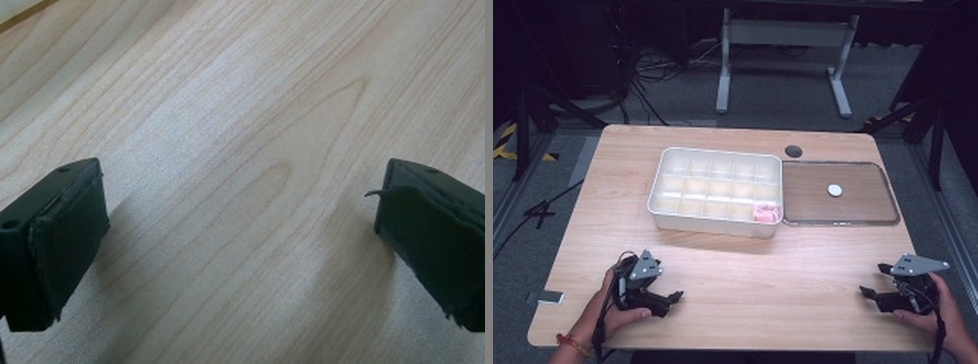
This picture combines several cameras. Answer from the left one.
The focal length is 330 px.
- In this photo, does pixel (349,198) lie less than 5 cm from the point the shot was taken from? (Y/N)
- N
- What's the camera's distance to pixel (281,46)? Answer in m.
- Roughly 0.132 m.
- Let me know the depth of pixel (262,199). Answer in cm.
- The camera is 10.5 cm from pixel (262,199).
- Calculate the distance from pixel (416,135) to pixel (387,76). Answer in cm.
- The distance is about 2.7 cm.
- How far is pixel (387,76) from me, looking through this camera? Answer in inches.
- 5.1 in from the camera.
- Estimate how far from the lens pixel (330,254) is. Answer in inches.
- Looks like 3.9 in.
